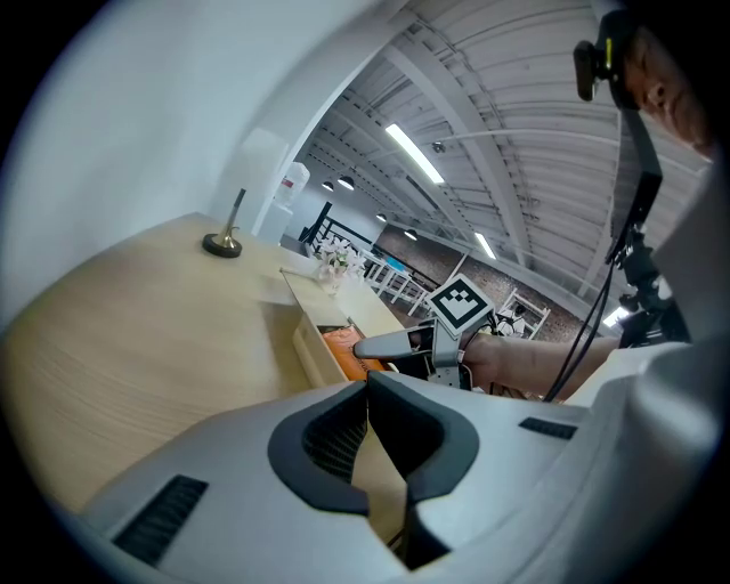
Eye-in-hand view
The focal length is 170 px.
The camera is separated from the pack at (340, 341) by 0.3 metres.
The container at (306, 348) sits 0.3 metres from the camera.
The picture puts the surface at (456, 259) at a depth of 4.5 metres.
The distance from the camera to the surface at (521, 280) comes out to 3.6 metres.
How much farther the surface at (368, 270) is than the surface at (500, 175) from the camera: 2.1 metres.
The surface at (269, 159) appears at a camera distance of 0.4 metres.
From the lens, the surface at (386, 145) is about 2.7 metres away.
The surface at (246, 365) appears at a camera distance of 0.2 metres.
